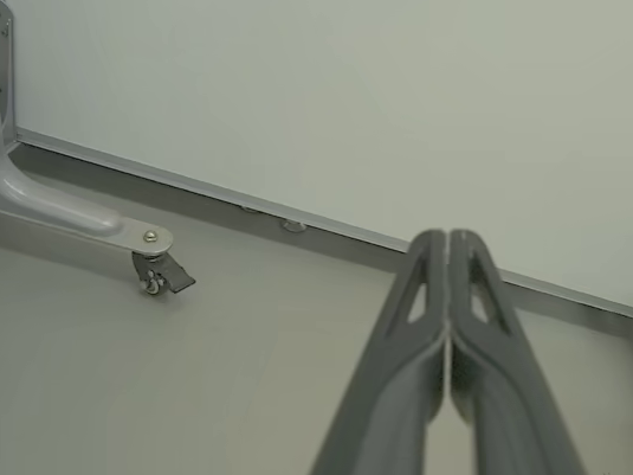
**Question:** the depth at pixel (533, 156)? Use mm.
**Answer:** 697mm

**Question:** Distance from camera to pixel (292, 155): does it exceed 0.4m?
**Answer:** yes

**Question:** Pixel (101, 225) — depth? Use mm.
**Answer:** 688mm

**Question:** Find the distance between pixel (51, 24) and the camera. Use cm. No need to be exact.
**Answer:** 69cm

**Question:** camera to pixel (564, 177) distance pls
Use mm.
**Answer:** 707mm

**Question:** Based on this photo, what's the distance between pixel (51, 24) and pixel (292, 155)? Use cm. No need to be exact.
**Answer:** 30cm

